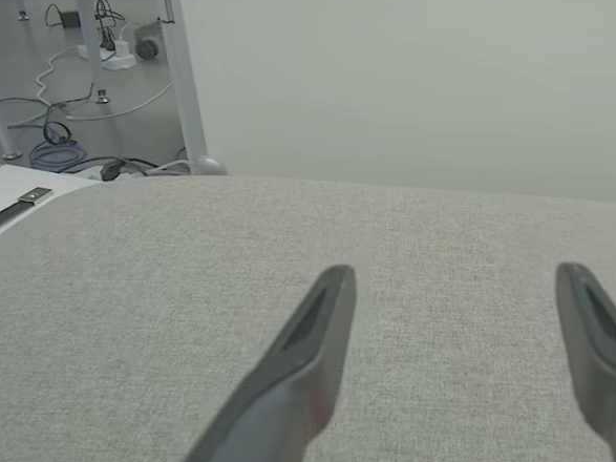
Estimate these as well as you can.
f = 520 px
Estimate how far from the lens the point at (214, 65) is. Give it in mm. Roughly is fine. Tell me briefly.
Depth: 692 millimetres.
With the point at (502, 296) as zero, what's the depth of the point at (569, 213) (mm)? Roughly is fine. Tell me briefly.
Estimated 90 millimetres.
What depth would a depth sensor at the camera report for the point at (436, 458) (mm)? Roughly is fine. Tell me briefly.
About 233 millimetres.
